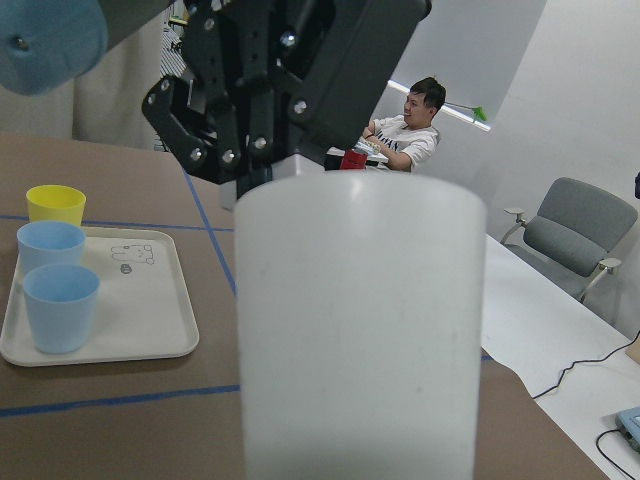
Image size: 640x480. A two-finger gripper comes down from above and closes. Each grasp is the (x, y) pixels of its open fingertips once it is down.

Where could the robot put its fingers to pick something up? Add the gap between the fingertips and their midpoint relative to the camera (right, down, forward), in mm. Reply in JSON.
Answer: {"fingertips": [[15, 302], [104, 301]], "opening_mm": 90, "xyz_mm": [-296, 73, 527]}

